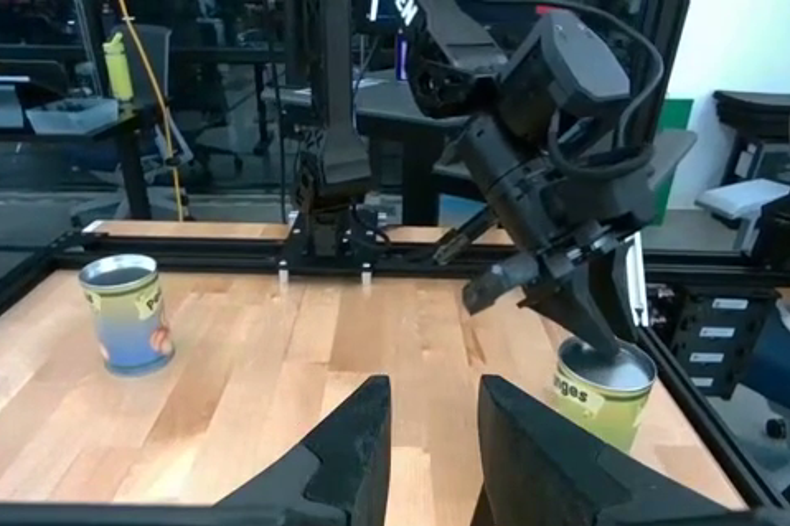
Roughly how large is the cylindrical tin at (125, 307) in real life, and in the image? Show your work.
True size ≈ 11.5 cm
Opposite edges: (114, 255), (139, 373)
Size in pixels = √((139 - 114)² + (373 - 255)²) = 121 px
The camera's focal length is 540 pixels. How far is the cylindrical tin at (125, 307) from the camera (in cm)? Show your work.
Distance = focal length × true size / size in pixels = 540 × 11.5 / 121 = 51.3 cm
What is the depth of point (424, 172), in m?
0.991
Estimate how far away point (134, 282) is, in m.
0.480
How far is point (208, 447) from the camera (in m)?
0.434
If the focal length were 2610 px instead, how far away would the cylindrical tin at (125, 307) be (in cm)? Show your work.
Distance = focal length × true size / size in pixels = 2610 × 11.5 / 121 = 248.1 cm
